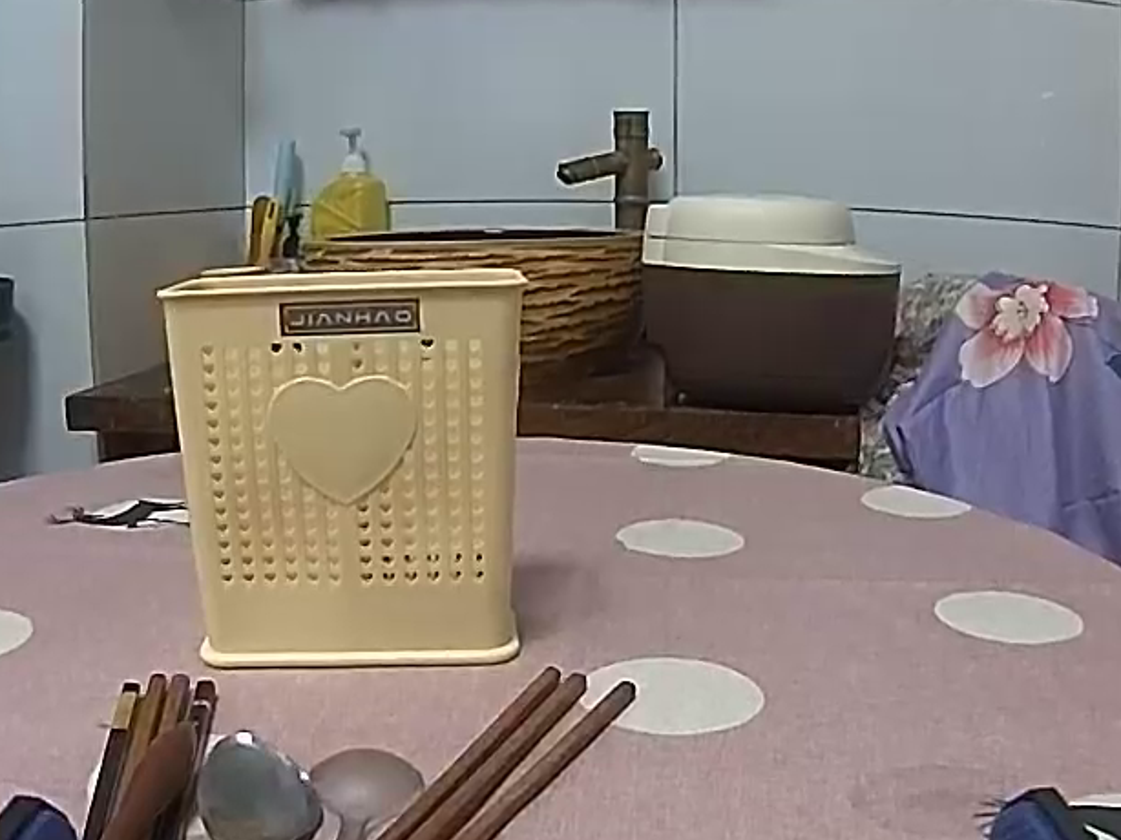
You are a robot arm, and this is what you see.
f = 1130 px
1. How far away does the cream perforated utensil holder at pixel <340, 411> sit from the point where this was shot? Answer in cm. Roughly is fine.
about 42 cm
2. Is the width of the cream perforated utensil holder at pixel <340, 411> above 20 cm?
no
3. If I drew a straight line from the cream perforated utensil holder at pixel <340, 411> to the metal spoon at pixel <258, 806>, how long would it be? Answer in cm. Roughly is fine.
about 16 cm
